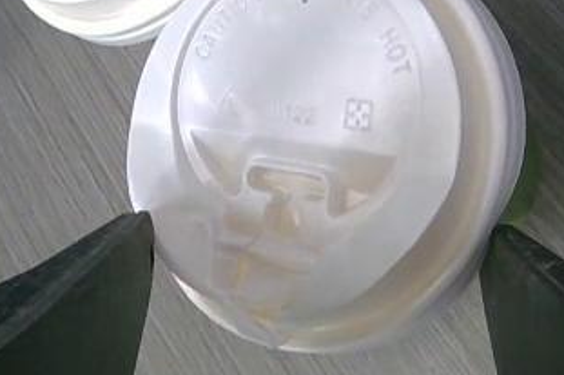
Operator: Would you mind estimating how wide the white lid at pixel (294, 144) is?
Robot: 0.074 metres
